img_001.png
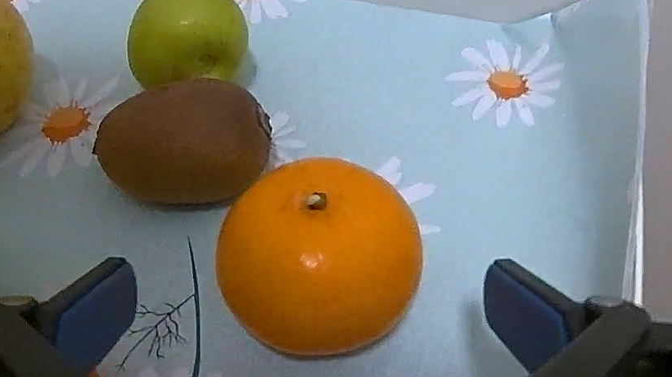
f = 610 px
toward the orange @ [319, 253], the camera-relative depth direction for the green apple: closer
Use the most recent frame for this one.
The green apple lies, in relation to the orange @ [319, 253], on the left side of it in the image.
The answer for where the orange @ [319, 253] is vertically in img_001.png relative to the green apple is down.
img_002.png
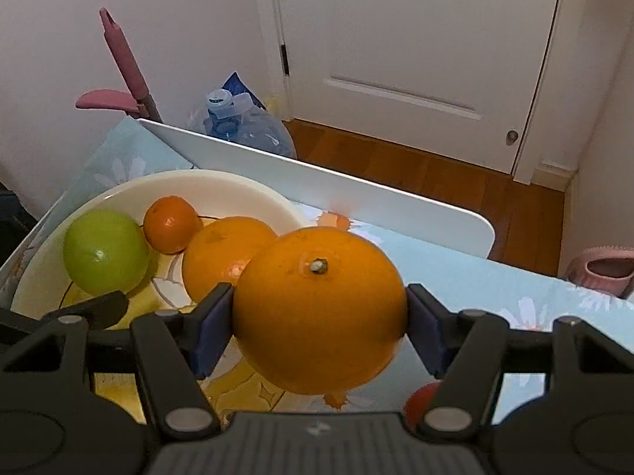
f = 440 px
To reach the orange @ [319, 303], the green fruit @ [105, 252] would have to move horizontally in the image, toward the right.
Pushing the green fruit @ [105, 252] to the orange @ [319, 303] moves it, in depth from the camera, closer
